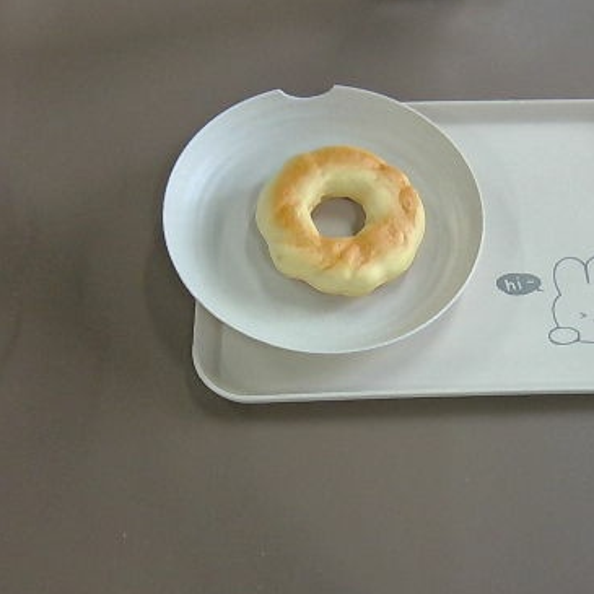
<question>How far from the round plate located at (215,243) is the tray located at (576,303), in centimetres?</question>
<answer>23.1 centimeters</answer>
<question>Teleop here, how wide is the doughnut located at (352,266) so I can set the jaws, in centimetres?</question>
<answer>10.2 centimeters</answer>
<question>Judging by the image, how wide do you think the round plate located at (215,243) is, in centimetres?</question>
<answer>19.9 centimeters</answer>
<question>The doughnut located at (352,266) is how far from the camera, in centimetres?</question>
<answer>45.0 centimeters</answer>
